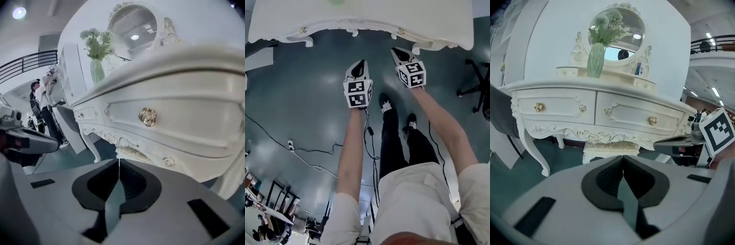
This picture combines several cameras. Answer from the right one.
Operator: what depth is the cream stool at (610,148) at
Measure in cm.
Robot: The cream stool at (610,148) sits about 42.9 cm away.
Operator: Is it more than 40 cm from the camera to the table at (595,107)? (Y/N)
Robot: N
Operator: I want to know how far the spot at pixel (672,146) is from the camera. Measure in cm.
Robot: Its depth is about 13.0 cm.
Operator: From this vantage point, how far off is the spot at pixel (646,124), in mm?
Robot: Its depth is about 252 mm.
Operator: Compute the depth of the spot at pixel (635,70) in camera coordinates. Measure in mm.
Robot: Somewhere near 434 mm.
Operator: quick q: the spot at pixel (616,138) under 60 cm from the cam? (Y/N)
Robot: Y
